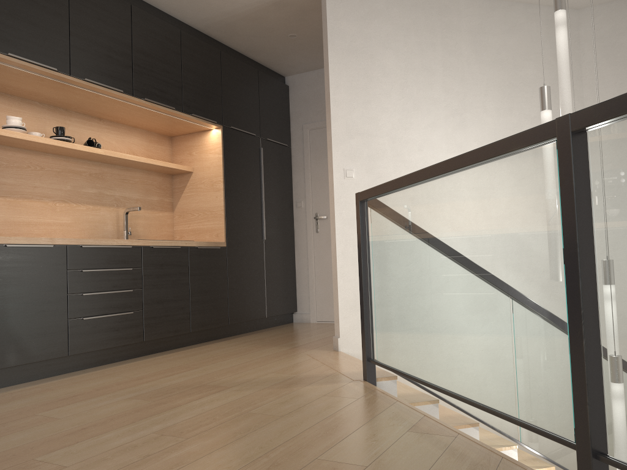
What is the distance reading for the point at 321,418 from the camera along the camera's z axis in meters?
2.21

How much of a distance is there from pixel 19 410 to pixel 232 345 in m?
1.95

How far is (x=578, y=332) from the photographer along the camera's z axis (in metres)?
1.42

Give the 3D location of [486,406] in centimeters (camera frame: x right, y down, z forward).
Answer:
(59, 59, 186)

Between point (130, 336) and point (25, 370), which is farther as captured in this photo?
point (130, 336)

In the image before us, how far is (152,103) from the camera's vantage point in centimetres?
413

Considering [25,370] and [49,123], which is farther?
[49,123]

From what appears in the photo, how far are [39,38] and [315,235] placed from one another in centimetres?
322

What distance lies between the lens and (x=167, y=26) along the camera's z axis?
4325mm

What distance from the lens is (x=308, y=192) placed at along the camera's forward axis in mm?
5814

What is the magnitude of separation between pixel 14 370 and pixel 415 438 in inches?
94.3

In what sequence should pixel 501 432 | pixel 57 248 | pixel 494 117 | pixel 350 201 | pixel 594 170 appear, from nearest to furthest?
1. pixel 594 170
2. pixel 501 432
3. pixel 57 248
4. pixel 350 201
5. pixel 494 117

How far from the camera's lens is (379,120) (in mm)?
4031

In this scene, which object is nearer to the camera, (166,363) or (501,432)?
(501,432)

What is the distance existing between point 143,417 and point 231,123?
3.23 m

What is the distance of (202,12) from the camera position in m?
4.41

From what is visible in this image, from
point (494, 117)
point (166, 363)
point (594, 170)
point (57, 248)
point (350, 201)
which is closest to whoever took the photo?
point (594, 170)

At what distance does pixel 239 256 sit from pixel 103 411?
2.63 metres

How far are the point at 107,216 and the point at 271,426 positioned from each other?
9.52ft

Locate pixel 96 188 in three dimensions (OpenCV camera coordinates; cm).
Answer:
(-174, -37, 435)

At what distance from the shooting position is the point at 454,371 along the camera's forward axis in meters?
2.06

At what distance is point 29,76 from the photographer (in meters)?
3.43

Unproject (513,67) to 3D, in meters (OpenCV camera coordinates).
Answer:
(1.62, -1.36, 4.40)
